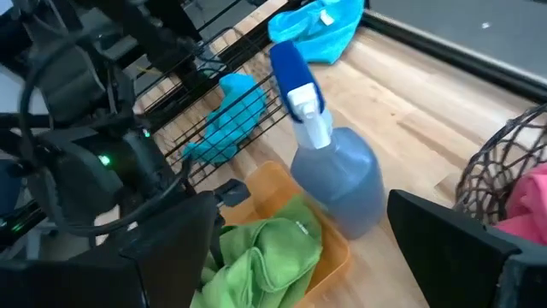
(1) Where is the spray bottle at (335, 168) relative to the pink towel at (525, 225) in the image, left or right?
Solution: left
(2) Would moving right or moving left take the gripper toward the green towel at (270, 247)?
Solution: left
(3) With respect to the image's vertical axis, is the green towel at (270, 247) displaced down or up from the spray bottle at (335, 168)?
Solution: down
